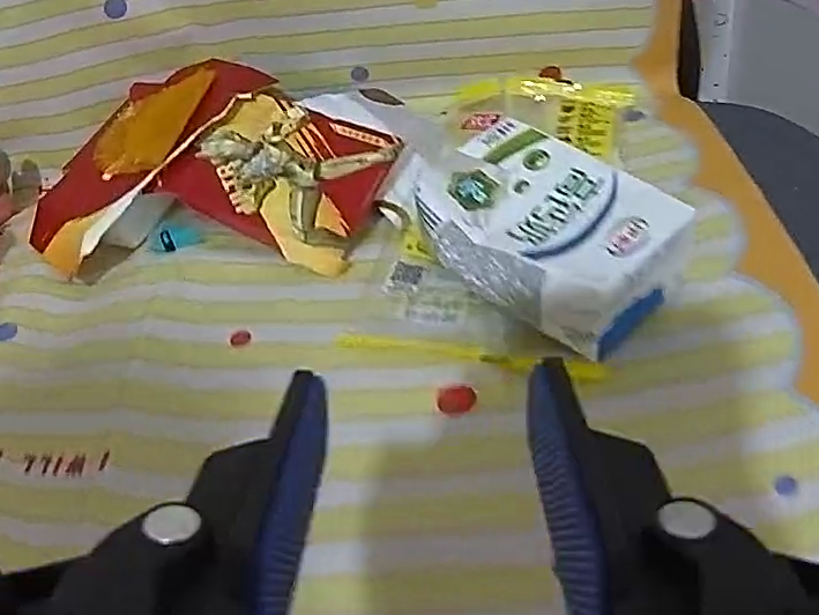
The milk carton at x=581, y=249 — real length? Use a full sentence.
Judging from the image, the milk carton at x=581, y=249 is about 4.6 in long.
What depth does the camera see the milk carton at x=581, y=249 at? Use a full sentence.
The depth at the milk carton at x=581, y=249 is 10.4 in.
